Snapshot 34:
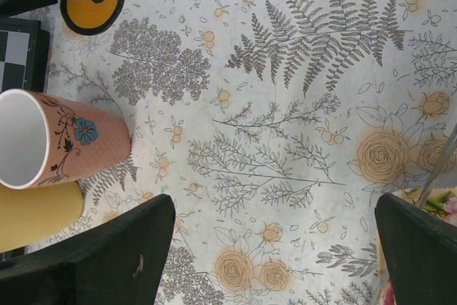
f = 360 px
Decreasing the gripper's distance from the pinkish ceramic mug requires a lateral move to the left.
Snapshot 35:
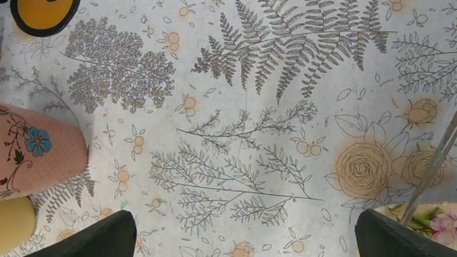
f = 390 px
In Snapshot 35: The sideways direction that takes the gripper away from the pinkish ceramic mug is right.
